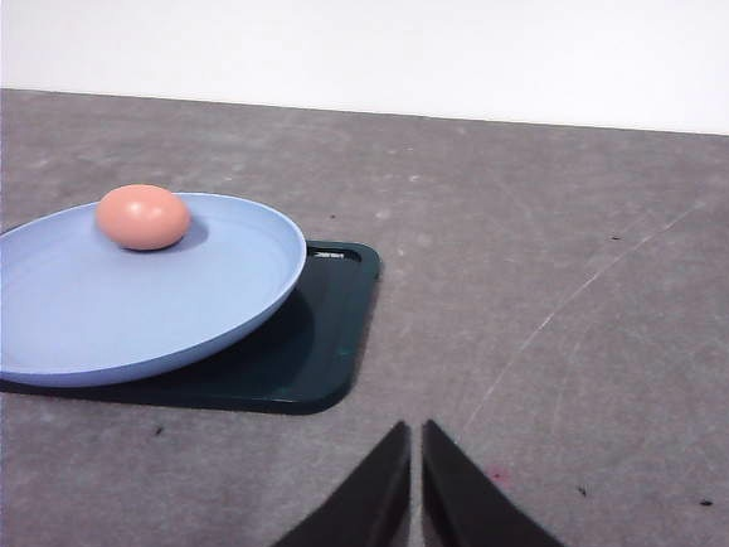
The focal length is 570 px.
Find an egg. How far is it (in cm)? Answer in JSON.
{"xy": [141, 217], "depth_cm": 36.6}
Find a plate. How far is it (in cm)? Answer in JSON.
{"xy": [96, 314], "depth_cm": 33.2}
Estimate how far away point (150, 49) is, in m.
0.701
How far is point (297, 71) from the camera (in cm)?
69.7
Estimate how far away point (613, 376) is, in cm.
31.6
